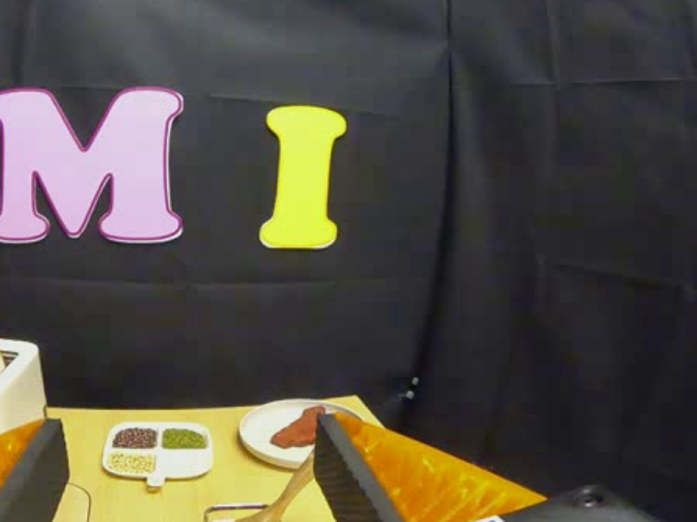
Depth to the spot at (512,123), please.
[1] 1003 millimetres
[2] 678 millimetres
[1] 1003 millimetres

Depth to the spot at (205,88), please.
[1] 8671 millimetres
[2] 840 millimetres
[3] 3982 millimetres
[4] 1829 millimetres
[2] 840 millimetres

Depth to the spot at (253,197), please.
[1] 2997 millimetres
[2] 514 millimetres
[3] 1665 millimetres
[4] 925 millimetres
[4] 925 millimetres

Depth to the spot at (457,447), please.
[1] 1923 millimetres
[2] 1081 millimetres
[2] 1081 millimetres

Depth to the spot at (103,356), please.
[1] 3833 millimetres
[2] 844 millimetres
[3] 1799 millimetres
[2] 844 millimetres

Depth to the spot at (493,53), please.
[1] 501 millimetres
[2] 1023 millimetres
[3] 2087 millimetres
[2] 1023 millimetres

